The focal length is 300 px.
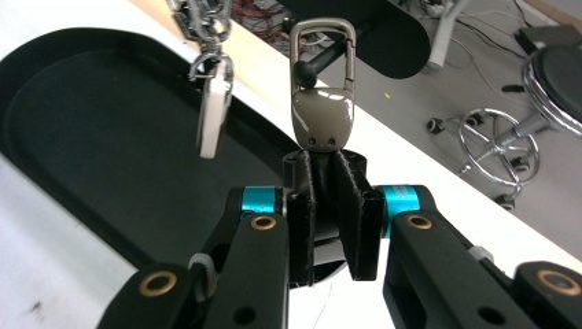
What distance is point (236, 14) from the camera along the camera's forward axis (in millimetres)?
1293

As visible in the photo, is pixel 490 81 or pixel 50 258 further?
pixel 490 81

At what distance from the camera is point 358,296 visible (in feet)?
0.799

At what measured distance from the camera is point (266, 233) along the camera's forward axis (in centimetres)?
6.7

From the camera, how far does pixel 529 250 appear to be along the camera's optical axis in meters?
0.316

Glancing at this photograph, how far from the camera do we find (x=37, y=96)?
263 millimetres

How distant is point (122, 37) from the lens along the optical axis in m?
0.283

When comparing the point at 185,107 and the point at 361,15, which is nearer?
the point at 361,15

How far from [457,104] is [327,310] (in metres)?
1.319

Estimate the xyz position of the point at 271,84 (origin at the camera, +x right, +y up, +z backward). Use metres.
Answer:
(-0.023, 0.092, -0.344)

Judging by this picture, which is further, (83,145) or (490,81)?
(490,81)

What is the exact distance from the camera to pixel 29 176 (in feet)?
0.736

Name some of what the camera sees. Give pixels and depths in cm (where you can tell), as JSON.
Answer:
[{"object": "pale tag", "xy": [212, 117], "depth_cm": 17.5}, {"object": "black oval tray", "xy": [83, 129], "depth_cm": 25.8}, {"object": "grey-brown metal snap clasp", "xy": [323, 108]}]

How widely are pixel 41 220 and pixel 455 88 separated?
1495 millimetres

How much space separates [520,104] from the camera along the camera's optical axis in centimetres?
137.8

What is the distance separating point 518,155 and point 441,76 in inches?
18.45

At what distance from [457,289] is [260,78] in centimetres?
32.4

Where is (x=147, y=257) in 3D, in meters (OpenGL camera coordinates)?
(-0.109, -0.071, -0.225)
